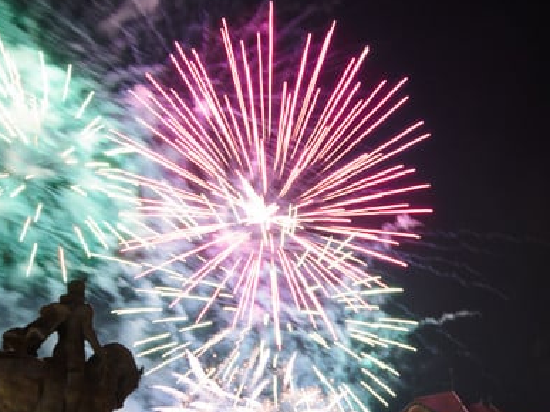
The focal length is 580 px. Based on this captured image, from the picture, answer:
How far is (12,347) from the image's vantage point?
856 centimetres

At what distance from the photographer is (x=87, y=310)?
925cm

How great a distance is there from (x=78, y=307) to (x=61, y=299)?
0.27 metres

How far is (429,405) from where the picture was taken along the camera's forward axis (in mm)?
61349

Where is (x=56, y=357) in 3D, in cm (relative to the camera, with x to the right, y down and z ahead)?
(-323, 237, 888)

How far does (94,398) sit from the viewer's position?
8846 mm

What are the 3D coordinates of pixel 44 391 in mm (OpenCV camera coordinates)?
(-3258, 2756, 8439)

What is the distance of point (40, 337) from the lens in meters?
8.79

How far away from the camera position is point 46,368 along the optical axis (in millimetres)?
8605

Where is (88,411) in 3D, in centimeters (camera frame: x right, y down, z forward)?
(-276, 318, 873)

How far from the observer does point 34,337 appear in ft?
28.7

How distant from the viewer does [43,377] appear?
850 cm

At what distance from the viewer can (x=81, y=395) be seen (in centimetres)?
872
